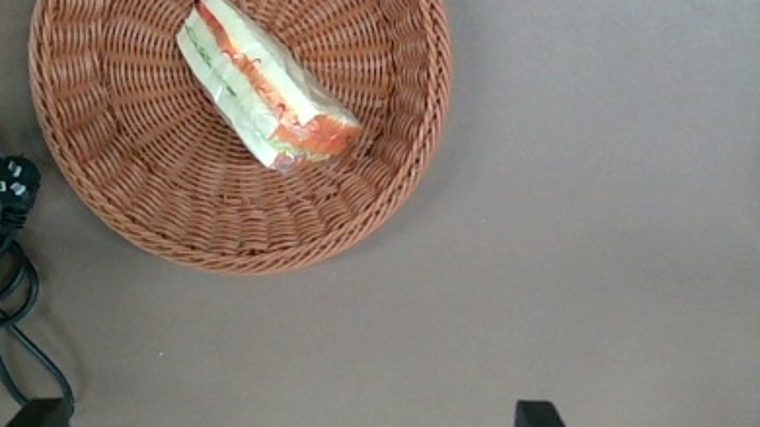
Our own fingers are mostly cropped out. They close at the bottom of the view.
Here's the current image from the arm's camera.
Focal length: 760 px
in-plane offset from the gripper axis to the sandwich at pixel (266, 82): left by 4.1 cm, then up by 5.4 cm
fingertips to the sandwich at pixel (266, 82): 33.4 cm
